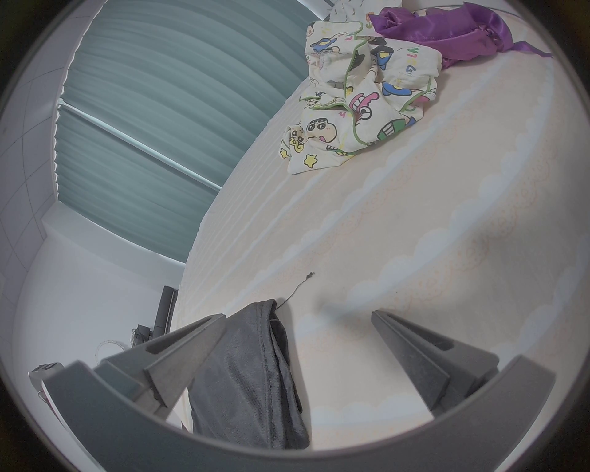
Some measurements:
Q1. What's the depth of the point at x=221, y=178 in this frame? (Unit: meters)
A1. 1.47 m

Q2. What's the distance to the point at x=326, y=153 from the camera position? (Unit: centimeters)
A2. 18 cm

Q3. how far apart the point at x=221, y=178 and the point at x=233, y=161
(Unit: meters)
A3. 0.23 m

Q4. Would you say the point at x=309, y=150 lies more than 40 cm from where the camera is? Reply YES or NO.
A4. NO

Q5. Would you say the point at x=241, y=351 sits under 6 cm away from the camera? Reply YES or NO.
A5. NO

